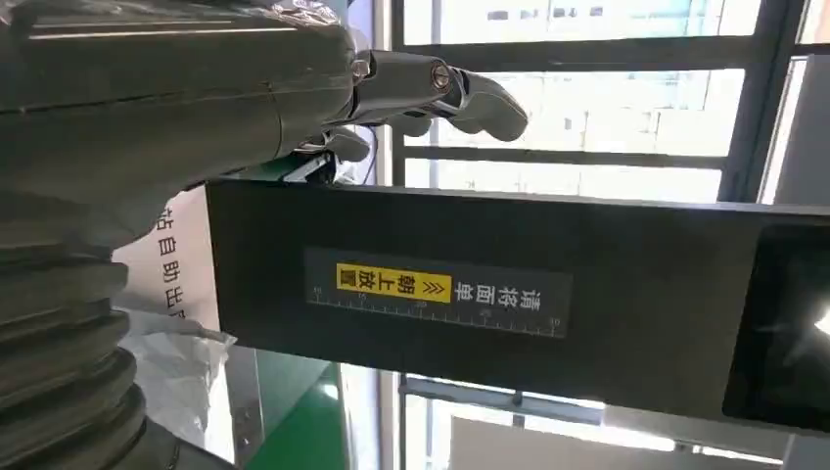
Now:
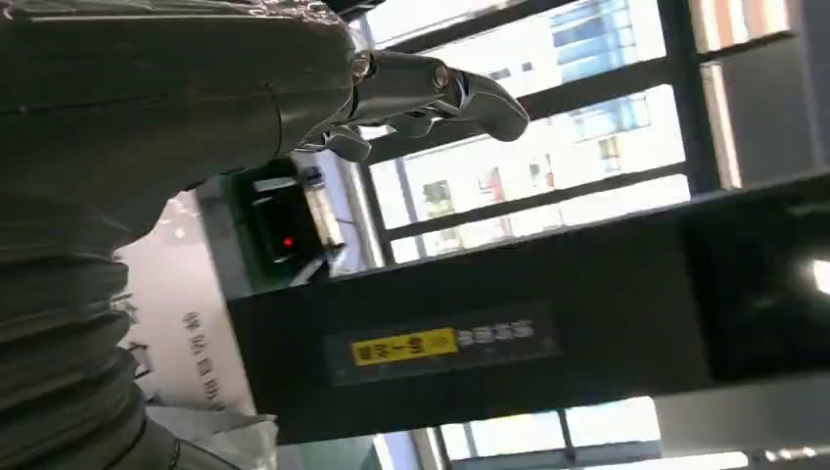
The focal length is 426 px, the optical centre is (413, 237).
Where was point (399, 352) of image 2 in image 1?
[386, 286]
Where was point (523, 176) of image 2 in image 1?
[556, 129]
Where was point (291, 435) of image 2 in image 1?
[252, 340]
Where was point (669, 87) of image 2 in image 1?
[742, 73]
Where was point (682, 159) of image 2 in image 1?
[725, 155]
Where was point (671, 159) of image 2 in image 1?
[713, 151]
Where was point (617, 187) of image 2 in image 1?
[644, 165]
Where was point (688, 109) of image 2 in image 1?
[754, 106]
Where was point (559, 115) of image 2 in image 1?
[611, 73]
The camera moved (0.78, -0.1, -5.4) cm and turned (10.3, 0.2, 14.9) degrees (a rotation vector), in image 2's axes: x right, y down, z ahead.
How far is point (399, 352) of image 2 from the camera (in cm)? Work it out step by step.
Same point in image 1: (386, 286)
Lens distortion: small
Without the rotation = (386, 286) rotated by (-10.3, -0.2, -14.9) degrees = (408, 371)
Disparity in y = 371 - 352 = 19 px
Pixels from centre = 371 - 237 = 134 px
Depth = (focal length · move down - pixels from centre · move ahead) / disparity = (426 · (-0.1) - 134 · (-5.4)) / 19 = (-42.6 - (-723.6)) / 19 = 681 / 19 = 35.8 cm
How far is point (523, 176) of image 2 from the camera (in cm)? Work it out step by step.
Same point in image 1: (556, 129)
Lens distortion: small
Without the rotation = (556, 129) rotated by (-10.3, -0.2, -14.9) degrees = (528, 176)
Disparity in x = 528 - 523 = 5 px, too small to triangulate
Depth by eye ≈ 277.9 cm
